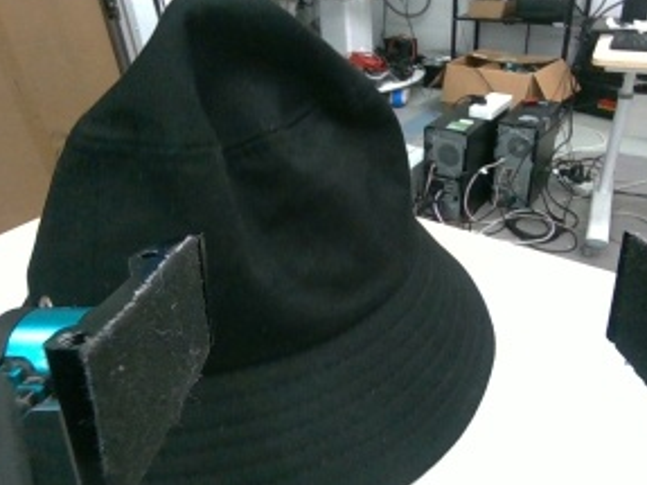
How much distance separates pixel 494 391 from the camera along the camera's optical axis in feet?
1.234

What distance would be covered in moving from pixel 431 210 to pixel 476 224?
0.177 m

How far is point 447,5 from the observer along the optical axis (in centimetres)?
316.8

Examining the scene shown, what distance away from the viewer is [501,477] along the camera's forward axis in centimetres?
31.9

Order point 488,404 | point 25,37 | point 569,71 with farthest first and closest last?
point 569,71, point 25,37, point 488,404

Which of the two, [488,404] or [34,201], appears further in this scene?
[34,201]

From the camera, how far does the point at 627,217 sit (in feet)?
5.745

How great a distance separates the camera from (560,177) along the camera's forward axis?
6.574 ft

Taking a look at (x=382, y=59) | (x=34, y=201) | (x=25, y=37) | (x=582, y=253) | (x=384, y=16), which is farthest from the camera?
(x=384, y=16)

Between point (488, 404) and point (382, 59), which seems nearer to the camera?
point (488, 404)

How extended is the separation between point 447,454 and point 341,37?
3089mm

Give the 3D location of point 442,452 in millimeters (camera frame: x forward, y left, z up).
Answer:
(321, -79, -139)

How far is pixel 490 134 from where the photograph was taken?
1.730 metres

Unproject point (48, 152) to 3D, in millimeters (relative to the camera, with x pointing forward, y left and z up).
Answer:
(1910, 1031, 341)

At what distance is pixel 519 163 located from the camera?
5.737 ft

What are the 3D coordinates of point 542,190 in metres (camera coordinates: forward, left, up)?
(1.942, -0.894, 0.213)

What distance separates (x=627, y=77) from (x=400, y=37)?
2.063 m

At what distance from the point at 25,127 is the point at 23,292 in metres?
1.551

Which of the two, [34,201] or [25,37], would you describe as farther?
[34,201]

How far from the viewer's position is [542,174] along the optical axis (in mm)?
1862

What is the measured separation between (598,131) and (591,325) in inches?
97.62

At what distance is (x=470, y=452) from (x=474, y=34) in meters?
3.400

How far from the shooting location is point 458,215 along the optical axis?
70.17 inches
